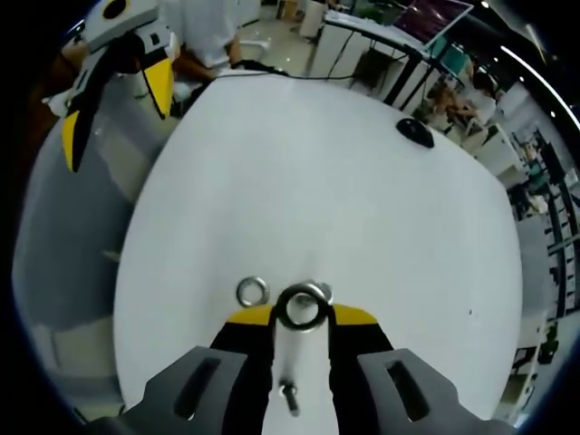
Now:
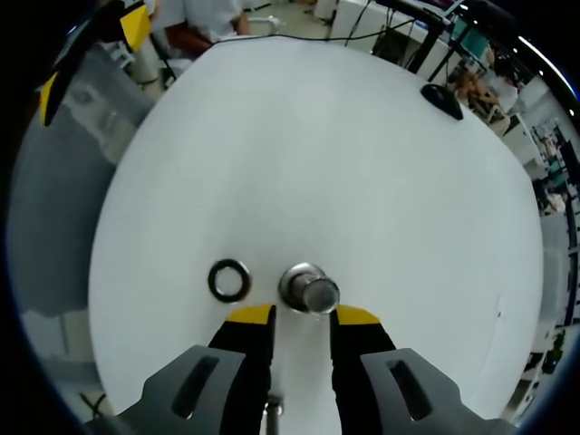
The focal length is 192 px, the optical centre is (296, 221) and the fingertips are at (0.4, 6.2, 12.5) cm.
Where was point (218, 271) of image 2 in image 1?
[244, 286]
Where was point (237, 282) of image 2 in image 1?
[258, 294]
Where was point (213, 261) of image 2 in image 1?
[238, 279]
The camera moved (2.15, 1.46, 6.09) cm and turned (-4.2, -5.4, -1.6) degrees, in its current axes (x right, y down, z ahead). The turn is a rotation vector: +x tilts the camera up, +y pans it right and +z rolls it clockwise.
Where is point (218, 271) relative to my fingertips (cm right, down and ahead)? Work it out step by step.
Match in image 1: (244, 286)
Lens distortion: small
Without the rotation = (244, 286) rotated by (4.2, 5.4, 1.6) degrees = (262, 268)
Shift in x = 262 − 218 = 44 px
Pixels from centre = 262 − 296 = -34 px
Depth = (focal length × move right − pixels from centre × move ahead) ÷ shift = (192 × 2.15 − (-34) × 6.09) ÷ 44 = (412.8 − (-207.06)) ÷ 44 = 619.86 ÷ 44 = 14.1 cm
Right of the camera ≈ -6.2 cm
Down from the camera ≈ 4.0 cm
From the fingertips = (right, down, depth) − fingertips = (-6.2, 4.0, 14.1) − (0.4, 6.2, 12.5) = (-6.6, -2.2, 1.6) cm
Between the fingers? no
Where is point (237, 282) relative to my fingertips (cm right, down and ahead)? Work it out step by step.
Match in image 1: (258, 294)
Lens distortion: small
Without the rotation = (258, 294) rotated by (4.2, 5.4, 1.6) degrees = (275, 277)
Shift in x = 275 − 237 = 38 px
Pixels from centre = 275 − 296 = -21 px
Depth = (focal length × move right − pixels from centre × move ahead) ÷ shift = (192 × 2.15 − (-21) × 6.09) ÷ 38 = (412.8 − (-127.89)) ÷ 38 = 540.69 ÷ 38 = 14.2 cm
Right of the camera ≈ -4.7 cm
Down from the camera ≈ 4.8 cm
From the fingertips = (right, down, depth) − fingertips = (-4.7, 4.8, 14.2) − (0.4, 6.2, 12.5) = (-5.1, -1.4, 1.7) cm
Between the fingers? no
